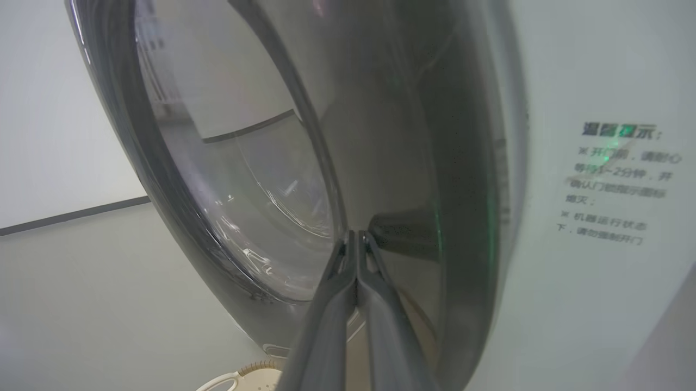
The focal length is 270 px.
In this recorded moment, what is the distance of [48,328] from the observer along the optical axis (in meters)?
0.709

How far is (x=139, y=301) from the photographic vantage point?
0.758 meters

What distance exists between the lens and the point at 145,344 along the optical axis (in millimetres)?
619

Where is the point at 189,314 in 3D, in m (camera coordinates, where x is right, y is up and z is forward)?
(-0.404, -0.314, 0.687)

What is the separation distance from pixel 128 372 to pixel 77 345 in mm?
229

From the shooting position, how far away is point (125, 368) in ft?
1.857

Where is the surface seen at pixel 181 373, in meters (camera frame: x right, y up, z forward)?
(-0.338, -0.375, 0.539)

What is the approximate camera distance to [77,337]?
66.9 centimetres

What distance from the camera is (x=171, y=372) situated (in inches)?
21.40

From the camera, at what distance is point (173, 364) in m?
0.561

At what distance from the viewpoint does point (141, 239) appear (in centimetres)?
108.5

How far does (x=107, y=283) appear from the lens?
861 millimetres

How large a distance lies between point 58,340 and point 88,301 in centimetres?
14.6

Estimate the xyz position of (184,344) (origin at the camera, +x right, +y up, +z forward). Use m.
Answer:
(-0.369, -0.347, 0.604)
